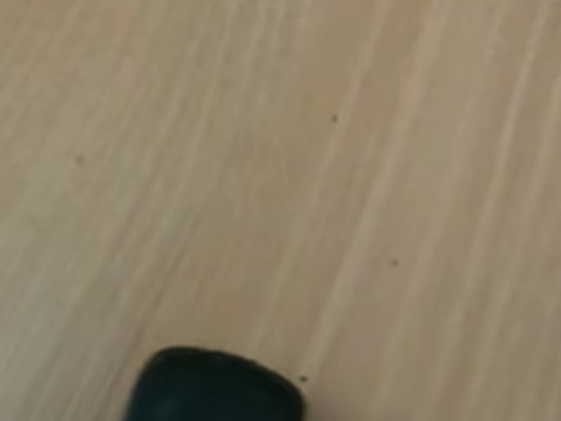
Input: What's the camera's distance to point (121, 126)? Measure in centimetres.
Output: 14.4 cm
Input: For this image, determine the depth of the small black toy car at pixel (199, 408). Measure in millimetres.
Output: 105 mm
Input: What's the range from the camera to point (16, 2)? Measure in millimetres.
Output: 155 mm
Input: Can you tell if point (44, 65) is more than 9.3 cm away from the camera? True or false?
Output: True
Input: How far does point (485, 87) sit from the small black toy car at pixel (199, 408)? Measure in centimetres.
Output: 8.4 cm
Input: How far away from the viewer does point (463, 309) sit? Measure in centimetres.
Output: 13.2 cm
